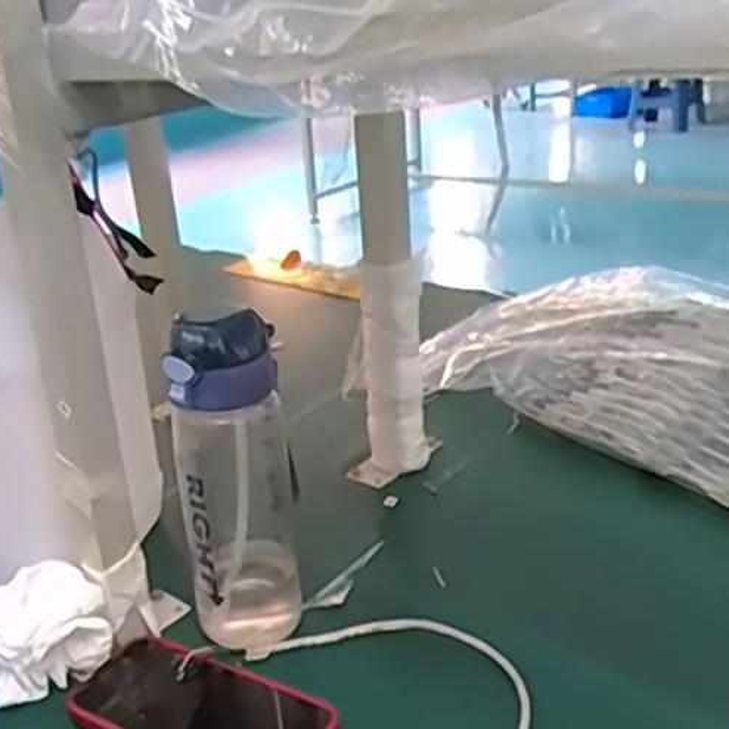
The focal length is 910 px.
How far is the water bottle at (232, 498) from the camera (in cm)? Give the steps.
Edge pixels: (211, 308), (261, 645)
Physical size ≈ 23.1 cm
Size in pixels = √((261 − 211)² + (645 − 308)²) = 341 px
Distance from the camera = focal length × physical size / size in pixels = 910 × 23.1 / 341 = 61.6 cm
